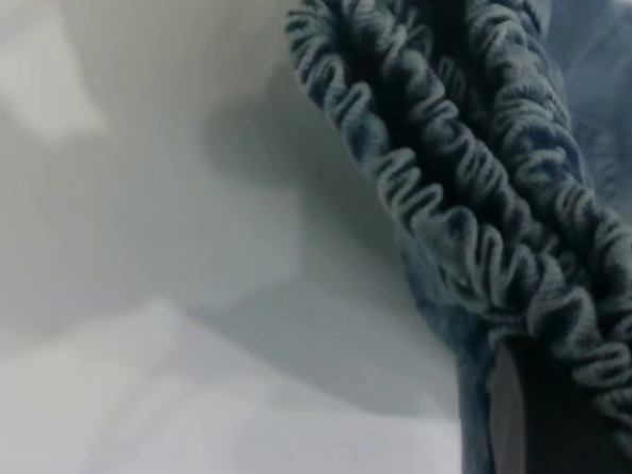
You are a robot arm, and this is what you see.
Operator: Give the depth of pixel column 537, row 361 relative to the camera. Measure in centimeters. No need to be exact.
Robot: 11
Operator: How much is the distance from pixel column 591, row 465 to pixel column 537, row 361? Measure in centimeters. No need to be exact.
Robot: 3
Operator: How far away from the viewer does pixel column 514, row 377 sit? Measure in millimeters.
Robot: 112
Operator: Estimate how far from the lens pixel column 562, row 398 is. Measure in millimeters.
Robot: 102
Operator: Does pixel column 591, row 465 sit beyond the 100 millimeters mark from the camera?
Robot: no
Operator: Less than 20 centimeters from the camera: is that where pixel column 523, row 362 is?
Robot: yes
